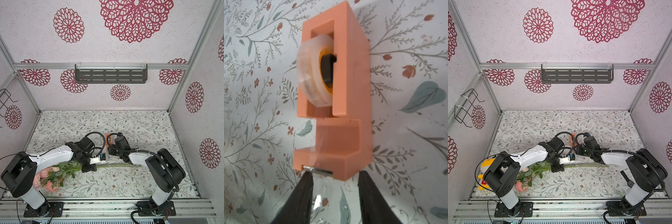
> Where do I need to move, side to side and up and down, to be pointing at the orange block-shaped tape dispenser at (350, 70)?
right 0.4 in, up 2.6 in
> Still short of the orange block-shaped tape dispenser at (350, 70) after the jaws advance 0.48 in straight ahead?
yep
